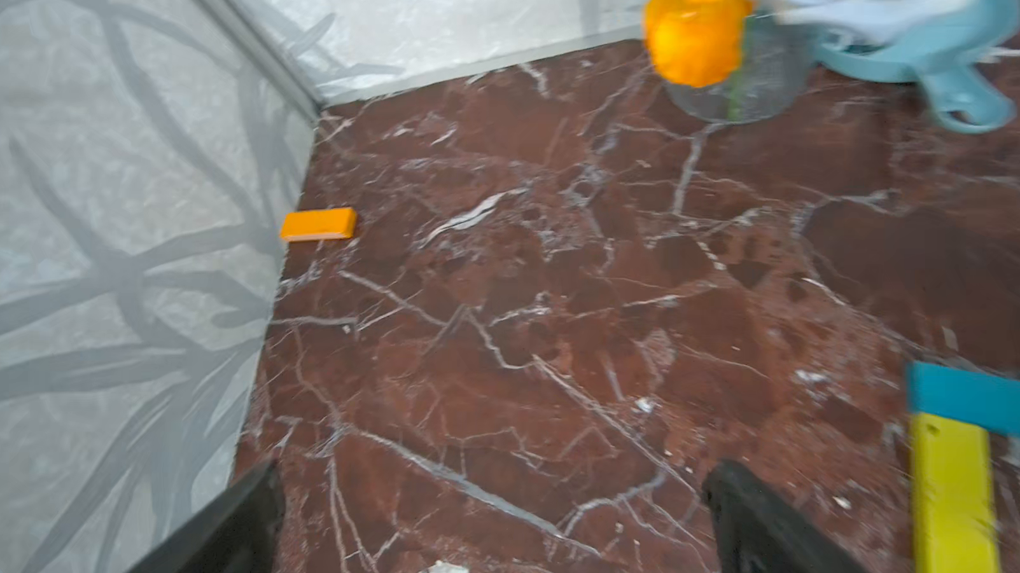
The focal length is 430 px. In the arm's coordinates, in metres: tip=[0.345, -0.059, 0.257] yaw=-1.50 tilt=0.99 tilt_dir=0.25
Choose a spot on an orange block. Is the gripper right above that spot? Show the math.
Orange block: at (318, 225)
Spot straight below the gripper: (587, 486)
Offset right in the picture ~ -0.268 m
Offset up in the picture ~ 0.239 m
Picture right, in the arm's axes = (cos(yaw), sin(yaw)) = (cos(-1.50), sin(-1.50)) = (0.071, -0.997)
Picture up, in the arm's axes = (-sin(yaw), cos(yaw)) = (0.997, 0.071)
Move = offset right * picture right + offset up * picture up = -0.268 * (0.071, -0.997) + 0.239 * (0.997, 0.071) = (0.219, 0.284) m
Goal = tip + move = (0.345, -0.059) + (0.219, 0.284) = (0.564, 0.225) m
Distance to move = sqrt(0.219**2 + 0.284**2) = 0.359 m
Lined up (within 0.02 m)? 0.359 >= 0.02, so no
